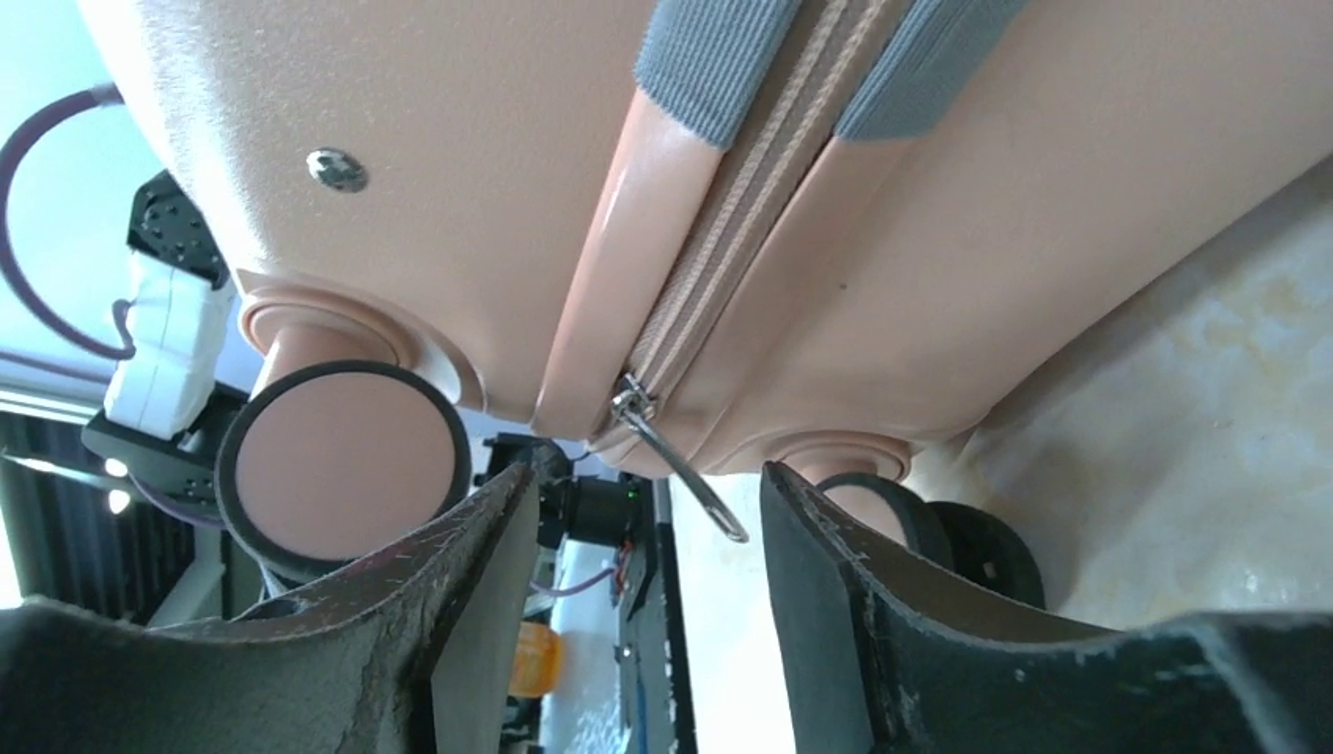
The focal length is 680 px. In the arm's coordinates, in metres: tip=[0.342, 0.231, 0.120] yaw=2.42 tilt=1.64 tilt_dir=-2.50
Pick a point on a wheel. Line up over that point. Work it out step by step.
Wheel: pixel (992, 556)
Going straight down, the gripper lands at: (1054, 571)
Error right in the picture ~ -0.006 m
Error up in the picture ~ 0.007 m
Picture right, in the arm's axes = (cos(yaw), sin(yaw)) = (cos(2.42), sin(2.42)) = (-0.751, 0.661)
Picture up, in the arm's axes = (-sin(yaw), cos(yaw)) = (-0.661, -0.751)
Move = error right * picture right + error up * picture up = -0.006 * (-0.751, 0.661) + 0.007 * (-0.661, -0.751) = (0.000, -0.009) m
Goal = tip + move = (0.342, 0.231) + (0.000, -0.009) = (0.342, 0.222) m
Distance to move = sqrt(0.000**2 + (-0.009)**2) = 0.009 m
Lined up before moving (within 0.02 m)? 0.009 < 0.02, so yes
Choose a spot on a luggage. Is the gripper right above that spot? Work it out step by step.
Luggage: pixel (793, 208)
Going straight down, the gripper lands at: (1054, 571)
Error right in the picture ~ 0.070 m, ignoring height (the point only appears left of the landing spot because of the viewpoint)
Error up in the picture ~ -0.012 m, ignoring height (the point only appears above the landing spot because of the viewpoint)
Picture right, in the arm's axes = (cos(yaw), sin(yaw)) = (cos(2.42), sin(2.42)) = (-0.751, 0.661)
Picture up, in the arm's axes = (-sin(yaw), cos(yaw)) = (-0.661, -0.751)
Move = error right * picture right + error up * picture up = 0.070 * (-0.751, 0.661) + (-0.012) * (-0.661, -0.751) = (-0.045, 0.055) m
Goal = tip + move = (0.342, 0.231) + (-0.045, 0.055) = (0.297, 0.286) m
Distance to move = sqrt((-0.045)**2 + 0.055**2) = 0.071 m
Lined up (within 0.02 m)? 0.071 >= 0.02, so no
